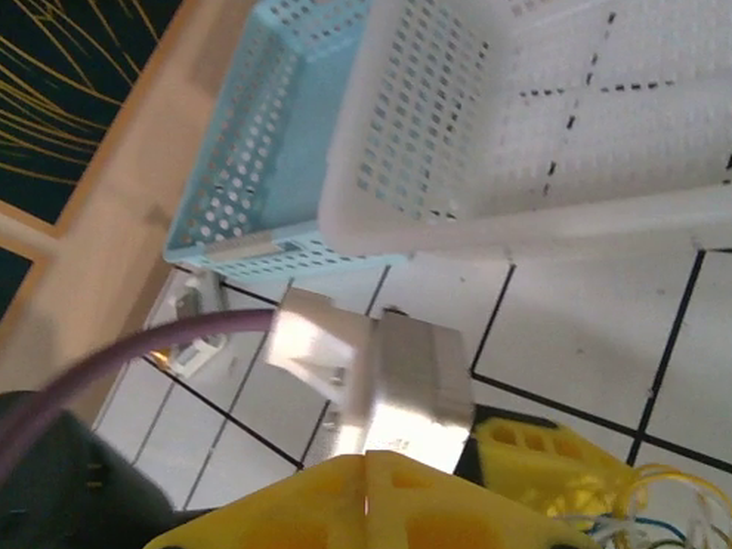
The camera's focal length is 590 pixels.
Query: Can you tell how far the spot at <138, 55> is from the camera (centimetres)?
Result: 65.1
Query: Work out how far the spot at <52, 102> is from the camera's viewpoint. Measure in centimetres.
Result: 60.2
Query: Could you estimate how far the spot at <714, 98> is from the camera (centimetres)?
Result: 31.9
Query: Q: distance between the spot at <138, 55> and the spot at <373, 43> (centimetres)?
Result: 39.8
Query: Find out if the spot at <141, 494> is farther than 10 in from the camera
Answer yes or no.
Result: No
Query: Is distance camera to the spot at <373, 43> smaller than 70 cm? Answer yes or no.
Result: Yes
